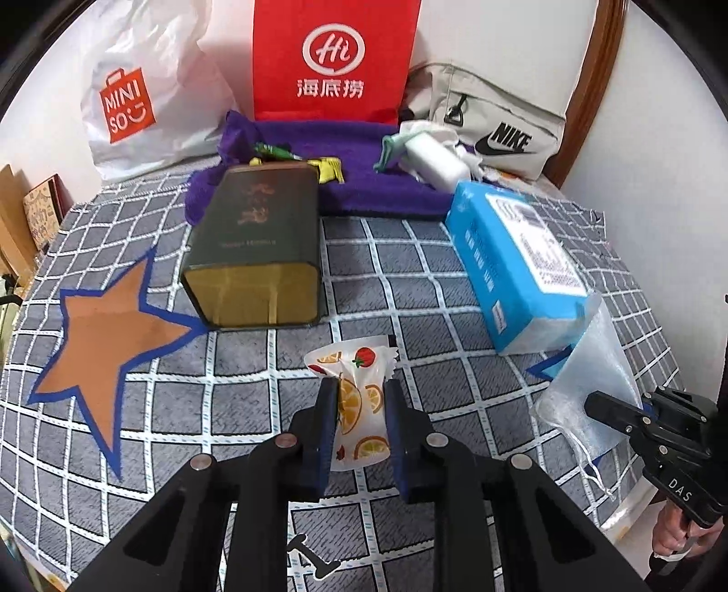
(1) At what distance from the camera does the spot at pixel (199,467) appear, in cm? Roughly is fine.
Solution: Close to 6 cm.
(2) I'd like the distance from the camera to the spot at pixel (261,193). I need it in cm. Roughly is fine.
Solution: That's 17 cm.
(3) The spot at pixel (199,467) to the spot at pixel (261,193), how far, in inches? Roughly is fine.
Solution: roughly 6 in
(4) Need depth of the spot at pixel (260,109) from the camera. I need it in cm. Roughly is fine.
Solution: Estimated at 32 cm.
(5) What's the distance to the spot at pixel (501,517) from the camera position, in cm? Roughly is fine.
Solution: Its depth is about 6 cm.
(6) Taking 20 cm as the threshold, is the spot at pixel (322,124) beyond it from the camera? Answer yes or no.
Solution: Yes.
